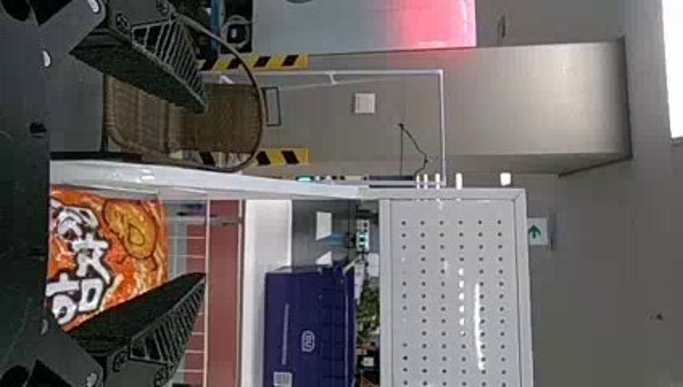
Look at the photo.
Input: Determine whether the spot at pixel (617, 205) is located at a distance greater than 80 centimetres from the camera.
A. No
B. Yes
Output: B.
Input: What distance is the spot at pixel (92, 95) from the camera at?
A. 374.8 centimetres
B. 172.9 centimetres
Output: B.
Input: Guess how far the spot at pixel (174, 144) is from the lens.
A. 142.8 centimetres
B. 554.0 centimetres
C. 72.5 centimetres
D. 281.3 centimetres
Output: A.
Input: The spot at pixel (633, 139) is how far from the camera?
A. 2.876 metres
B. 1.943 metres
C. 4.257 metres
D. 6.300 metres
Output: B.
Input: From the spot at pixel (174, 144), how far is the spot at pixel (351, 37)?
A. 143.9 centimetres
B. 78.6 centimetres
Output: A.
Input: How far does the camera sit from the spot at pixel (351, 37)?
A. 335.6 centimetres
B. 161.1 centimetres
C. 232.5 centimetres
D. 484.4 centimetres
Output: C.
